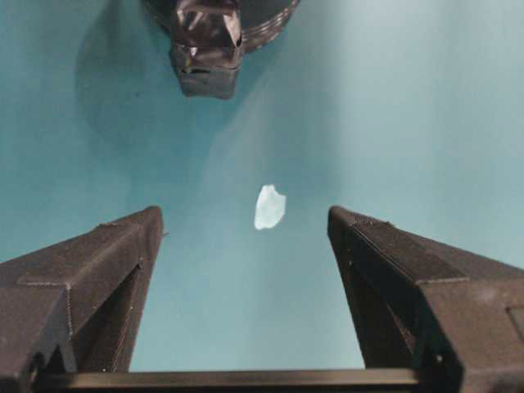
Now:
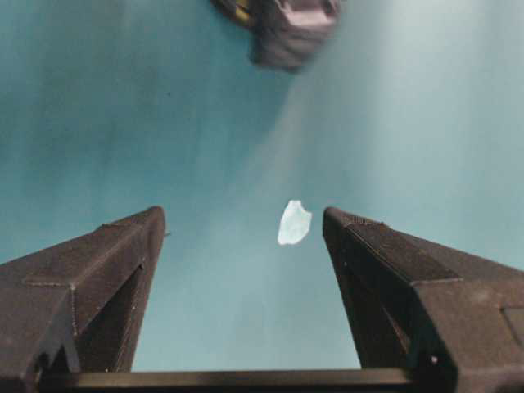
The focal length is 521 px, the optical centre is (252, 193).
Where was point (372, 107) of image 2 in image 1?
[334, 90]
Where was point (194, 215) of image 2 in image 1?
[174, 209]
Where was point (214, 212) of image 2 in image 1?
[192, 204]
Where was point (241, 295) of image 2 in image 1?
[225, 279]
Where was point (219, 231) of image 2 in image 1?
[199, 221]
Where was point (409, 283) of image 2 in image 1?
on the gripper
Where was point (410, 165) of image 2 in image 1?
[375, 142]
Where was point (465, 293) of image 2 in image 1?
on the gripper
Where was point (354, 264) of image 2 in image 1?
on the gripper
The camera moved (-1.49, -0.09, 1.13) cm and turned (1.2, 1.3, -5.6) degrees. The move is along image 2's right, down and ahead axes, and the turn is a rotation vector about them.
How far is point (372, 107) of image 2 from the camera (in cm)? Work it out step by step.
Same point in image 1: (334, 90)
Lens distortion: small
With the camera's turn undone = (334, 90) rotated by (-1.2, -1.3, 5.6) degrees = (331, 109)
Disparity in x = 331 - 372 = -41 px
Pixels from centre = 331 - 252 = 79 px
Depth = (focal length * move right - pixels from centre * move ahead) / disparity = (521 * (-1.49) - 79 * 1.13) / (-41) = (-776.29 - 89.27) / (-41) = -865.56 / (-41) = 21.1 cm
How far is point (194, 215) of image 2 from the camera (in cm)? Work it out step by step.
Same point in image 1: (174, 209)
Lens distortion: small
With the camera's turn undone = (174, 209) rotated by (-1.2, -1.3, 5.6) degrees = (160, 212)
Disparity in x = 160 - 194 = -34 px
Pixels from centre = 160 - 252 = -92 px
Depth = (focal length * move right - pixels from centre * move ahead) / disparity = (521 * (-1.49) - (-92) * 1.13) / (-34) = (-776.29 - (-103.96)) / (-34) = -672.33 / (-34) = 19.8 cm
